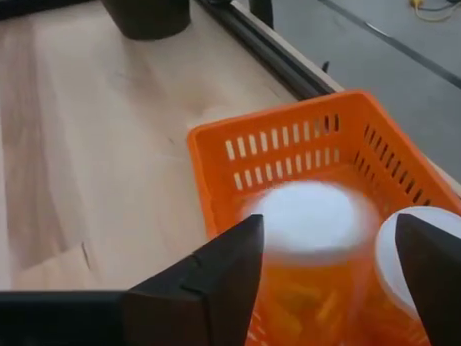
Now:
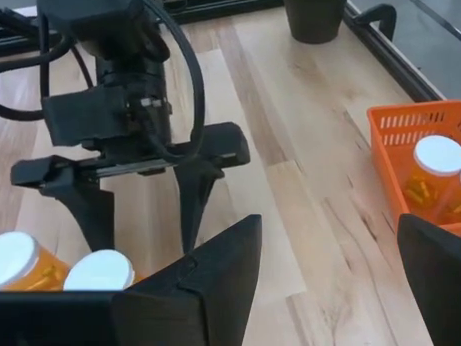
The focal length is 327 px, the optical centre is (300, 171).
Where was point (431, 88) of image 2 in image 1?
[321, 79]
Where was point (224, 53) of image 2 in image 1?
[0, 69]
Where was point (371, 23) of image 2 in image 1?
[234, 1]
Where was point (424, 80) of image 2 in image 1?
[311, 69]
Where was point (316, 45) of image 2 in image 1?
[155, 41]
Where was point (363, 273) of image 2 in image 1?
out of view
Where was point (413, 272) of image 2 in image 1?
on the gripper
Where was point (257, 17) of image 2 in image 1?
[73, 13]
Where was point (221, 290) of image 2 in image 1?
on the gripper
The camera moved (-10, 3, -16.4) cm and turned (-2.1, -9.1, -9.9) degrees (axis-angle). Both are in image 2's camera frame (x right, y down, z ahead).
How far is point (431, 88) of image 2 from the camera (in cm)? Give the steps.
Match in image 1: (321, 79)
Lens distortion: small
Corrected for the turn = (321, 79) rotated by (2.1, 9.1, 9.9) degrees = (392, 73)
Shift in x = 392 - 431 = -39 px
Pixels from centre = 392 - 300 = 92 px
Depth = (focal length * move right - pixels from centre * move ahead) / shift = (327 * (-10) - 92 * (-16.4)) / (-39) = (-3270 - (-1508.8)) / (-39) = -1761.2 / (-39) = 45.2 cm
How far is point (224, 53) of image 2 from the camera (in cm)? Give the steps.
Match in image 1: (0, 69)
Lens distortion: small
Corrected for the turn = (0, 69) rotated by (2.1, 9.1, 9.9) degrees = (100, 27)
Shift in x = 100 - 224 = -124 px
Pixels from centre = 100 - 300 = -200 px
Depth = (focal length * move right - pixels from centre * move ahead) / shift = (327 * (-10) - (-200) * (-16.4)) / (-124) = (-3270 - 3280) / (-124) = -6550 / (-124) = 52.8 cm
